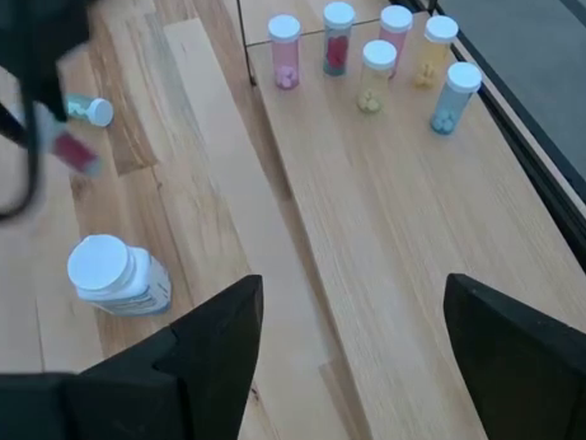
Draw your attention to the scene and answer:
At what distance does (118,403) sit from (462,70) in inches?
13.09

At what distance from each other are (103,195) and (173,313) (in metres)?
0.137

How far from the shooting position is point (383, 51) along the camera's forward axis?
32.1cm

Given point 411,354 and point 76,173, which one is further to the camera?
point 76,173

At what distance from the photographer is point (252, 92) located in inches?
17.64

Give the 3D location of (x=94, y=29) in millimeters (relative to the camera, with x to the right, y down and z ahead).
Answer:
(-230, -221, 496)

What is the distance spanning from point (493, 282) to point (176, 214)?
27.8cm

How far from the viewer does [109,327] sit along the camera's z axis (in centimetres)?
34.6

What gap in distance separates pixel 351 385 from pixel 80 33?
0.951 feet

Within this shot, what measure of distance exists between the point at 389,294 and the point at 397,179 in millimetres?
99

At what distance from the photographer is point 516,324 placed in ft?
0.235

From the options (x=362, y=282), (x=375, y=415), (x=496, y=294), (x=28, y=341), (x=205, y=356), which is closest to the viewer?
(x=205, y=356)

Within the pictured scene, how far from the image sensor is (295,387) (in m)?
0.320

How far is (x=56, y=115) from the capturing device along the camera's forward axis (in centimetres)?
29.7

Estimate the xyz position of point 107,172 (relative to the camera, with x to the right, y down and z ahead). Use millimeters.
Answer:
(-178, -46, 410)

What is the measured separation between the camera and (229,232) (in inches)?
14.92

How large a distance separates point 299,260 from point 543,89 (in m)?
1.540

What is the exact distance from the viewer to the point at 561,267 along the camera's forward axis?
11.99 inches

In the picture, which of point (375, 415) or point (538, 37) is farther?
point (538, 37)

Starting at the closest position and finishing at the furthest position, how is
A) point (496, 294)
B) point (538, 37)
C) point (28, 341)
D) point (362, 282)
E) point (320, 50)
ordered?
point (496, 294) → point (362, 282) → point (28, 341) → point (320, 50) → point (538, 37)

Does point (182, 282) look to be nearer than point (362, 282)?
No

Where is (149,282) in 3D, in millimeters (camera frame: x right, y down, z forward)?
(-103, 46, 306)

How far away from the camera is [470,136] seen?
35.9 centimetres
